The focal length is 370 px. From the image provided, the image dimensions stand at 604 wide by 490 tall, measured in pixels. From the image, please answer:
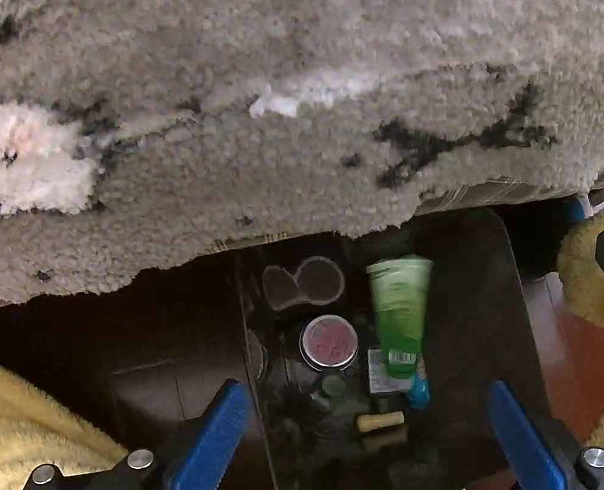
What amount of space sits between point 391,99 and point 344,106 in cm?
1.7

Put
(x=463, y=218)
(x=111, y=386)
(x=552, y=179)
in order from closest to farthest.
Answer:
(x=552, y=179), (x=463, y=218), (x=111, y=386)

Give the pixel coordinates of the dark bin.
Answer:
(498, 319)

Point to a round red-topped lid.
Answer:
[328,342]

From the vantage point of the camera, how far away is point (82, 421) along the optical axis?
0.995 ft

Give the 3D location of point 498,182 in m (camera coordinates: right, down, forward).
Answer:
(0.111, -0.039, 0.192)

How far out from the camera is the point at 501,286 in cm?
26.3

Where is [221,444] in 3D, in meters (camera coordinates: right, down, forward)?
(-0.024, 0.054, 0.091)

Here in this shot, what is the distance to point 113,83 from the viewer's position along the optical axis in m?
0.09

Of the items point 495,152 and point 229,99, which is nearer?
point 229,99

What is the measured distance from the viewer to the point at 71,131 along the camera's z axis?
0.313 ft

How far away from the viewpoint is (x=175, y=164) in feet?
0.40

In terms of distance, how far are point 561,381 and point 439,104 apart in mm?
604

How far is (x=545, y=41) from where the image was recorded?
3.89 inches

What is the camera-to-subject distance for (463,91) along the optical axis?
12.0cm

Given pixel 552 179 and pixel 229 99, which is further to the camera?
pixel 552 179

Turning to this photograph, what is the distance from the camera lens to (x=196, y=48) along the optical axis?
87mm

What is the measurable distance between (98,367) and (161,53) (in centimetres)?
45.1

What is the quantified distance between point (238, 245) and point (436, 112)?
0.395ft

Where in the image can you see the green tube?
(399, 319)
